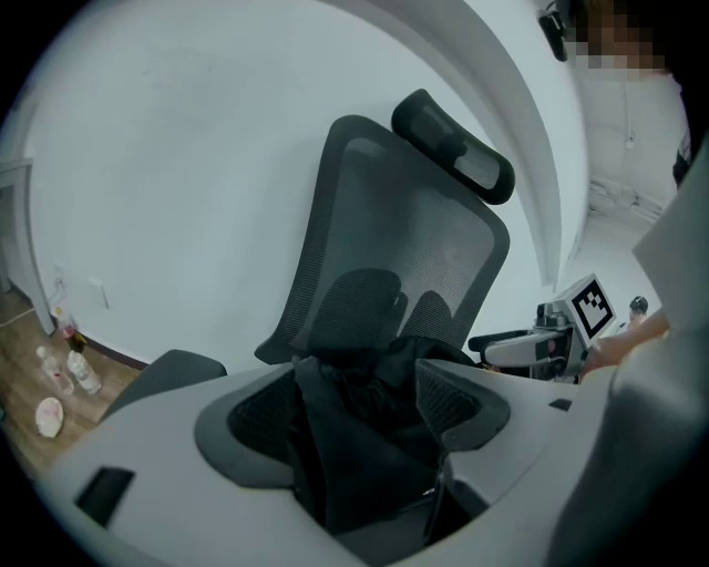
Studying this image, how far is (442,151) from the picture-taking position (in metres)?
0.313

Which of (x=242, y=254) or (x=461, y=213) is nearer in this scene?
(x=242, y=254)

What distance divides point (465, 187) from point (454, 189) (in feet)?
0.136

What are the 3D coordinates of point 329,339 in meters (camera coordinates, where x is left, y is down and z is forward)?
(0.049, 0.102, 0.290)

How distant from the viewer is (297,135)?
25.1 centimetres

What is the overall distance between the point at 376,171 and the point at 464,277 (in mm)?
315

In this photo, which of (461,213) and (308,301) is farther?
(461,213)

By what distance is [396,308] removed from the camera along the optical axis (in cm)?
32.2

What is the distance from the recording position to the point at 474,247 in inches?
14.60

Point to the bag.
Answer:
[356,443]

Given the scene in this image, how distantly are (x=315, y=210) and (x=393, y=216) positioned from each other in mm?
150

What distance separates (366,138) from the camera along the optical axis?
266mm

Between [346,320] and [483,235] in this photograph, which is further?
[483,235]

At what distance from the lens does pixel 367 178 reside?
0.285 metres

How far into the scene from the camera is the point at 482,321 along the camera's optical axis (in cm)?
44.7

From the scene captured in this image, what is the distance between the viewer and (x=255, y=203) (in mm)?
271

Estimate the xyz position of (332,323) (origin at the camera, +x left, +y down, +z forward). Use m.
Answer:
(0.042, 0.073, 0.290)

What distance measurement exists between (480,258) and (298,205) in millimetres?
449
